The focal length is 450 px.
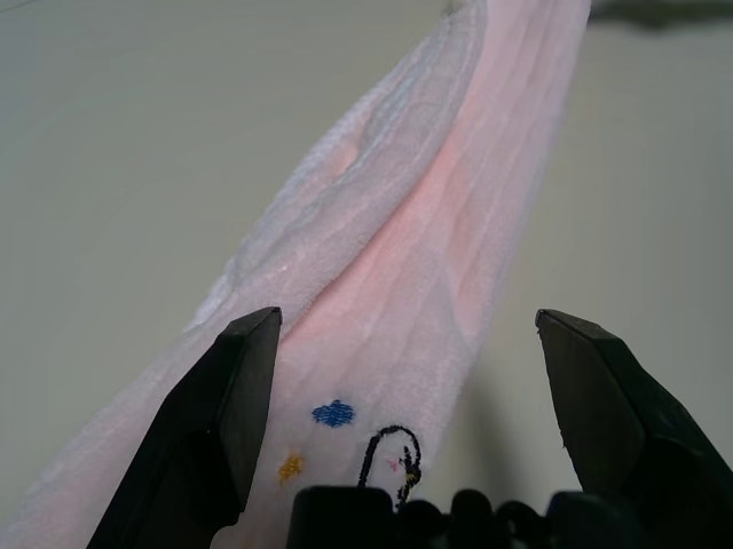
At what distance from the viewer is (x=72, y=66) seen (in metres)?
0.283

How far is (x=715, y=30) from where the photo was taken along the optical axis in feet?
1.148

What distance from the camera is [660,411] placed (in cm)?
7.7

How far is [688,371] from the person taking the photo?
16.8cm

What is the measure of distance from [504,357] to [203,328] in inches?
4.45

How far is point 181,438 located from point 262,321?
0.137 ft

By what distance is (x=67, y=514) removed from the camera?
12.8 cm

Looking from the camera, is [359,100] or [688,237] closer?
[688,237]

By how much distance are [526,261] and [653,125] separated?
0.149 metres

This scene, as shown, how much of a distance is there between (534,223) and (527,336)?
6.3 centimetres

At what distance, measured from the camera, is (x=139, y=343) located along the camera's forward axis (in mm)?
166

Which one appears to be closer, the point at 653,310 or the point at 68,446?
the point at 68,446

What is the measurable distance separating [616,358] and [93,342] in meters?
0.169

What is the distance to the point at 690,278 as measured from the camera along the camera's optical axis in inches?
7.68

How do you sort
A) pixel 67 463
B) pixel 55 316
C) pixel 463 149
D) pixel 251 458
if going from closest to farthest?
pixel 251 458 → pixel 67 463 → pixel 55 316 → pixel 463 149

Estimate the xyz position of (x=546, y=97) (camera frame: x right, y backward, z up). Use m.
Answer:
(0.109, -0.269, 0.109)

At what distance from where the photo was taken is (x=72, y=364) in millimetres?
160

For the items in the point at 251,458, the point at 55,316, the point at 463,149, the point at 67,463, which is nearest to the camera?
the point at 251,458

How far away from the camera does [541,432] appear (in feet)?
0.500

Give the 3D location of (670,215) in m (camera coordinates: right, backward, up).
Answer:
(0.149, -0.219, 0.031)

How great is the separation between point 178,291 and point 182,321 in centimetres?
1.5

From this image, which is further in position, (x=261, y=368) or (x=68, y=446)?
(x=68, y=446)

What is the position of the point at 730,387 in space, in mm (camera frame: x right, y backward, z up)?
(133, -164, -40)
